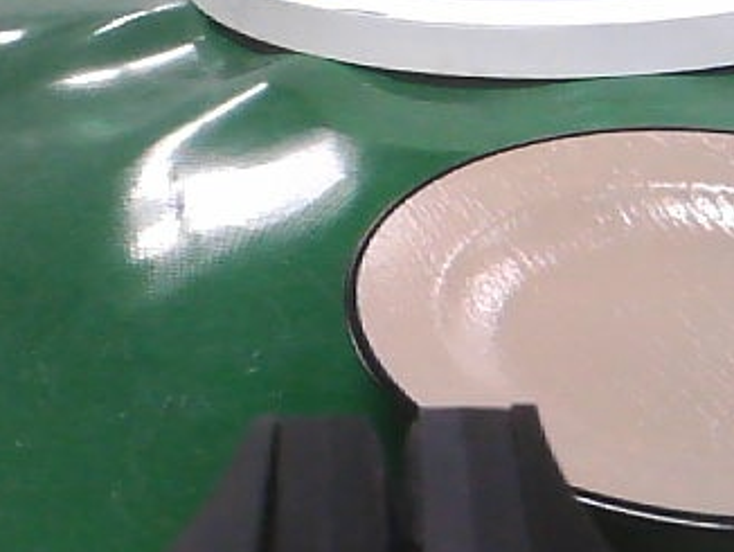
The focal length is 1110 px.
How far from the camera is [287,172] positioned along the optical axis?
0.524 meters

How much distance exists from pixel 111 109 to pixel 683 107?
0.305 metres

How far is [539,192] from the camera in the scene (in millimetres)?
412

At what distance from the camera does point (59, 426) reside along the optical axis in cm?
37.5

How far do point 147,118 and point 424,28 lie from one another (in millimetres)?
157

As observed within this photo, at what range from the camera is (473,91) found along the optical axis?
592mm

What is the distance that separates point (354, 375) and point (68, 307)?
12.5 cm

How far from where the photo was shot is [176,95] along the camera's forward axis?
0.618 metres

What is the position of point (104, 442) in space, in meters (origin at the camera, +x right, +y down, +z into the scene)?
(-0.085, 0.054, 0.366)

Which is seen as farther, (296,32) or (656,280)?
(296,32)

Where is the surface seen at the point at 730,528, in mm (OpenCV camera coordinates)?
(85, 59, 264)

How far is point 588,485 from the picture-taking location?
0.946ft

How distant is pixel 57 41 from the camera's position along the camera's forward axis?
2.348 ft

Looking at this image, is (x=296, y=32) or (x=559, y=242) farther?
(x=296, y=32)

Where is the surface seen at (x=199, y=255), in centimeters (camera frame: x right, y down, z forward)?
(-7.0, -0.9, 46.5)

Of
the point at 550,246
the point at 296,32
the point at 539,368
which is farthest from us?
the point at 296,32

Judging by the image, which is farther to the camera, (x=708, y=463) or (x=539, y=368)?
(x=539, y=368)

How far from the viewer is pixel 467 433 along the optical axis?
10.6cm

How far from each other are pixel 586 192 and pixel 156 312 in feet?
0.558

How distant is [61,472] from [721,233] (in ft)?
0.782

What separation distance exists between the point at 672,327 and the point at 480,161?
0.103m

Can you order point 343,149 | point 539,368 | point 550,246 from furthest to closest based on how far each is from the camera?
point 343,149 → point 550,246 → point 539,368

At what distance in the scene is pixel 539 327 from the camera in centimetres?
36.3
